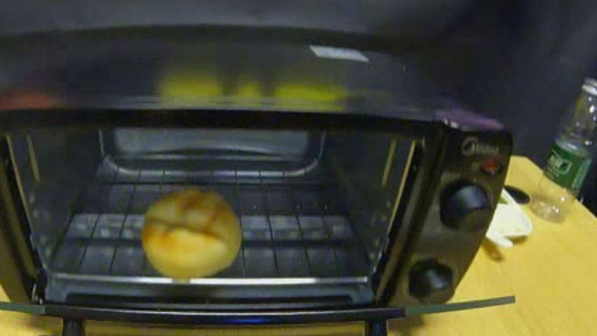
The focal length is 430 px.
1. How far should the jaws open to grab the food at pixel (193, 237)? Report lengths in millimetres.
63
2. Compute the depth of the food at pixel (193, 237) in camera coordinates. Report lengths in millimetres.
264
